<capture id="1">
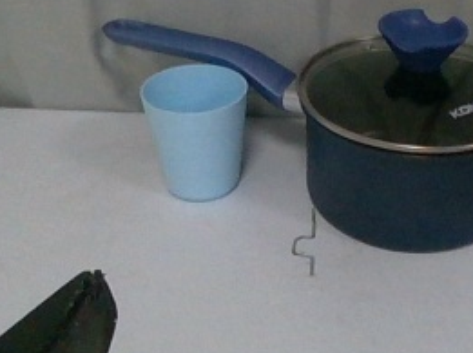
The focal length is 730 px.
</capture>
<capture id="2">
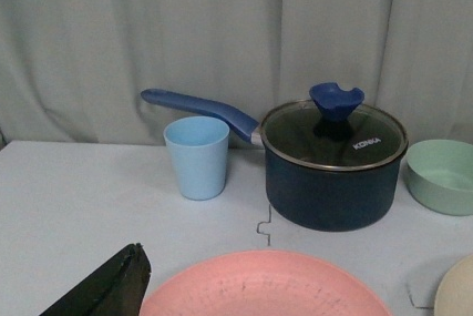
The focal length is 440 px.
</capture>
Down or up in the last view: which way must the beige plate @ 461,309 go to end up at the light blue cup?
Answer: up
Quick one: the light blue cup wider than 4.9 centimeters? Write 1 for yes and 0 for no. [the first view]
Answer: 1
